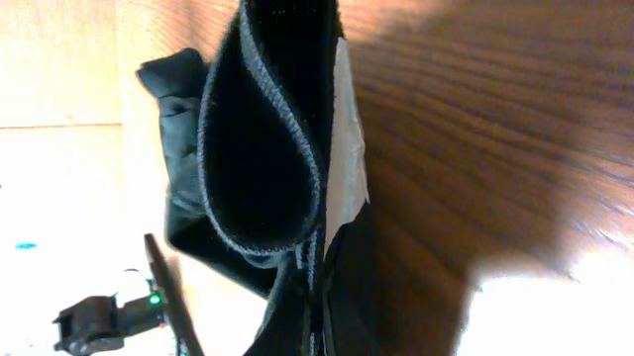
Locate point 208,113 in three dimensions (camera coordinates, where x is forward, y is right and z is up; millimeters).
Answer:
(85, -28, 17)

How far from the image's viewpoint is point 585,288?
104 millimetres

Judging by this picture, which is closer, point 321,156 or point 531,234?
point 321,156

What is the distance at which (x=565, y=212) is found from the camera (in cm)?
10.6

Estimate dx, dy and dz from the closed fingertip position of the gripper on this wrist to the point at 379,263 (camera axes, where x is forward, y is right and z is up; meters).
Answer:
(0.082, 0.036, -0.013)

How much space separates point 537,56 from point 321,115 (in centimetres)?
8.1

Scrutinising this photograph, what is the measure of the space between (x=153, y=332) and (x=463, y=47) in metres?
0.667

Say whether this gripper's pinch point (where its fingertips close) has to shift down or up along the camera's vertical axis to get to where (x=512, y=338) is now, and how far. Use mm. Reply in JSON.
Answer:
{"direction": "down", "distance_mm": 29}

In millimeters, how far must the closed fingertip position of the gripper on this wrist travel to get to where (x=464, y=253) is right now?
77

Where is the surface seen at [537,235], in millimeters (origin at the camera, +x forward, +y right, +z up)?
(113, 79, -21)

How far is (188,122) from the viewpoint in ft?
0.903

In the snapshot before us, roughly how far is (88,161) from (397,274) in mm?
1056

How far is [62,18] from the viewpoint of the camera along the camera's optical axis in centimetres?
79.4

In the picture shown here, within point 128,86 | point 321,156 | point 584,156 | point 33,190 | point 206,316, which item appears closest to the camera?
point 321,156

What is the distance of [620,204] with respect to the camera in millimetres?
95

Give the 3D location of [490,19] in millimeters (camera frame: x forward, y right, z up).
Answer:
(116, 65, 58)

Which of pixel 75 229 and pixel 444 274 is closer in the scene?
pixel 444 274

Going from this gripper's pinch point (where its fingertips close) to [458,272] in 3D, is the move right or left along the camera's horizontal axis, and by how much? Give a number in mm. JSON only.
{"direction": "right", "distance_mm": 63}

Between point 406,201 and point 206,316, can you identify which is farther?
point 206,316

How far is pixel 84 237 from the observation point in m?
1.018

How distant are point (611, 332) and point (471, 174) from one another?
0.214ft

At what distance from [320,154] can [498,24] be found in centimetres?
8.9

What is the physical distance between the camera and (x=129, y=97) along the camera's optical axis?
779mm

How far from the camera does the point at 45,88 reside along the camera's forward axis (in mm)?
829

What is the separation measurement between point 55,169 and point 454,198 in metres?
1.112

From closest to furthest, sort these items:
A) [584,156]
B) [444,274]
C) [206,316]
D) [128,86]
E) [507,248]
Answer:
[584,156]
[507,248]
[444,274]
[206,316]
[128,86]

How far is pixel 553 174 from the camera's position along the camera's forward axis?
10.7 cm
